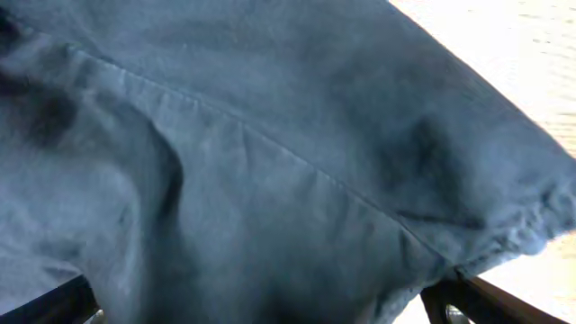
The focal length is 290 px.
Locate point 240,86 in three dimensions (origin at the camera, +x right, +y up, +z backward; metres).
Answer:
(-0.014, 0.023, -0.091)

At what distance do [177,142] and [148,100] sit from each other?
1.6 cm

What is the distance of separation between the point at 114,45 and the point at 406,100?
0.093 m

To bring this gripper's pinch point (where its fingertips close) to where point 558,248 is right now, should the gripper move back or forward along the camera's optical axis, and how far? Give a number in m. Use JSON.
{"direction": "forward", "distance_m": 0.037}

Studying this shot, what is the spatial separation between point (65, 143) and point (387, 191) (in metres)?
0.103

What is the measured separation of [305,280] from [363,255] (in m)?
0.020

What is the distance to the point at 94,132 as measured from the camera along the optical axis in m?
0.089

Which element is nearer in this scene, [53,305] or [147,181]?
[53,305]

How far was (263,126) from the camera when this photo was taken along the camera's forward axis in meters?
0.093

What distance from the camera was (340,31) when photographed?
0.292 ft

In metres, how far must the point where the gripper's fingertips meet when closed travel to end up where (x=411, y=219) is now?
0.045

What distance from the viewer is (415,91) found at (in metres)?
0.094

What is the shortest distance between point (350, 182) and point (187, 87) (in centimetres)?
6.0

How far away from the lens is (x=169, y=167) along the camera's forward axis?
0.297 ft

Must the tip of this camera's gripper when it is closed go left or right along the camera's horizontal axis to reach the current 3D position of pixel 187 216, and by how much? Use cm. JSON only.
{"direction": "left", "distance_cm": 3.0}

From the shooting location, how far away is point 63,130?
89 mm

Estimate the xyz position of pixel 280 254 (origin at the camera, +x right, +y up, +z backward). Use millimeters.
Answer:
(-2, -30, -94)

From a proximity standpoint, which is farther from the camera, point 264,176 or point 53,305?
point 264,176

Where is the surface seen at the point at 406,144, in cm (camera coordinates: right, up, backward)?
(4.0, 0.5, -9.6)

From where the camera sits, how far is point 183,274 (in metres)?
0.089

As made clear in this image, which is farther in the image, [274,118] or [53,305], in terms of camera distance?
[274,118]

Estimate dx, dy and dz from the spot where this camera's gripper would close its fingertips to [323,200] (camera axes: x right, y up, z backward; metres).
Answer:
(0.013, 0.022, -0.001)

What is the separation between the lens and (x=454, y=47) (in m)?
0.094

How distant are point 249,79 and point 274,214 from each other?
1.71 inches

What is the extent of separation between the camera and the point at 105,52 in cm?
8.9
